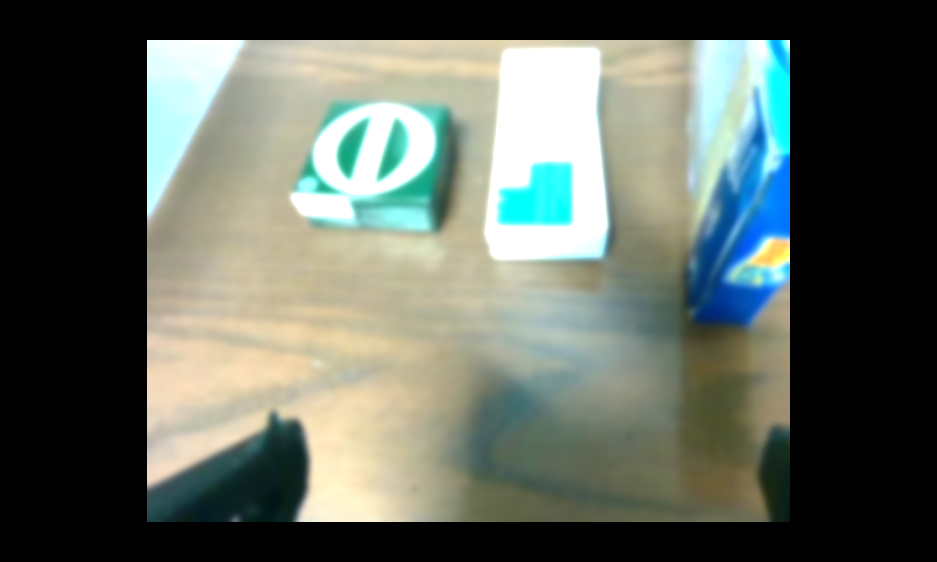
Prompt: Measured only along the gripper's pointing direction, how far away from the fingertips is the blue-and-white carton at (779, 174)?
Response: I'd say 2.0 inches.

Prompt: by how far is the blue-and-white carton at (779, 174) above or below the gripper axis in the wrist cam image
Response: A correction of 1.9 inches up.

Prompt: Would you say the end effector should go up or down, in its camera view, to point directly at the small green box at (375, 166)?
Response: Up, as the camera sees it.

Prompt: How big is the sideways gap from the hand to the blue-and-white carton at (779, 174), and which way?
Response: Roughly 2.5 inches to the right.

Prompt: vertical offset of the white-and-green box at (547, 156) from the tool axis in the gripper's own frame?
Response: 1.6 inches up.

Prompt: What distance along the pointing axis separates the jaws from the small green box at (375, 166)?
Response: Looks like 5.6 inches.

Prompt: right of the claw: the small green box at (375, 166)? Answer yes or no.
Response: No

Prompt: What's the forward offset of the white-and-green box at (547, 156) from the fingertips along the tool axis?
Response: Something like 5.7 inches.

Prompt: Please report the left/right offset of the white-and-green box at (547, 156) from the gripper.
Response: 0.2 inches to the right or so.

